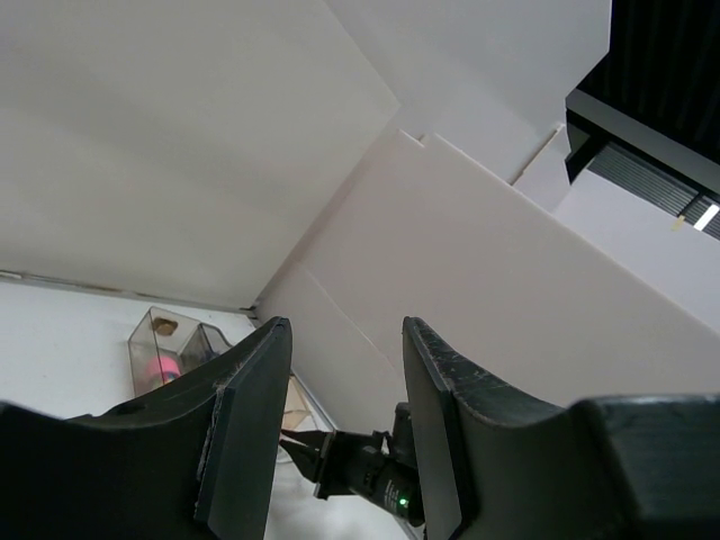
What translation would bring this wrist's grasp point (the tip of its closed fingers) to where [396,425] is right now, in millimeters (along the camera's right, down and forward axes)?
(43, 151, 343)

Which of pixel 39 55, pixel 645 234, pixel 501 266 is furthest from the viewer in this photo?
pixel 645 234

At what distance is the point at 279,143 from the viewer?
29.72 inches

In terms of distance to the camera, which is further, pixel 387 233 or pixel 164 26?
pixel 387 233

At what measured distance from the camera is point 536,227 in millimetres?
771

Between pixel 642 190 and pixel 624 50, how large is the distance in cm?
108.9

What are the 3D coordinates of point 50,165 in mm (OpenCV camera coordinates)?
(-386, -136, 536)

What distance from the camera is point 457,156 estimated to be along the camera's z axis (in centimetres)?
85.6

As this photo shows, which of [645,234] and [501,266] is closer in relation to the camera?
[501,266]

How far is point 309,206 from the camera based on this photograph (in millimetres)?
913

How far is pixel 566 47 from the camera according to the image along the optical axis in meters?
1.190

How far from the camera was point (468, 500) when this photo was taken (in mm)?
65

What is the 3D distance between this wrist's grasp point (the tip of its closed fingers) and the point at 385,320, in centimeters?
72.7

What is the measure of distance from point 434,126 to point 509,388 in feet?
3.376

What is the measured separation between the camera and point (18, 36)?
44.1 cm

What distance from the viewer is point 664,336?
0.658 metres

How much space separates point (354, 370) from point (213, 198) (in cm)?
42.2

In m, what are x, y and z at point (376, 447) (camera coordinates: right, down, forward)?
(0.016, 0.204, 0.523)

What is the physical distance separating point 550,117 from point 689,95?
6.802 feet

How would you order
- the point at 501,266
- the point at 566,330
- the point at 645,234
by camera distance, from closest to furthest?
the point at 566,330 → the point at 501,266 → the point at 645,234

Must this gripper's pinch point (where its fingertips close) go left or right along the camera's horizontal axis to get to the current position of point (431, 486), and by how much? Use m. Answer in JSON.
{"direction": "right", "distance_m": 0.020}

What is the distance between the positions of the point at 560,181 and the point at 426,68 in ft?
4.014

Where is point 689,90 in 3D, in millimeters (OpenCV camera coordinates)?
(2044, -1164, 2733)

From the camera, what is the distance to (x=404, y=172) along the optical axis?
0.899 metres

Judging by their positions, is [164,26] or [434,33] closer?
[164,26]

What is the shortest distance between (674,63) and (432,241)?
275.3 cm

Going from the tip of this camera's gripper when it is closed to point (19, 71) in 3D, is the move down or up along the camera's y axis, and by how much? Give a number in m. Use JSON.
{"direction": "up", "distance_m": 0.232}
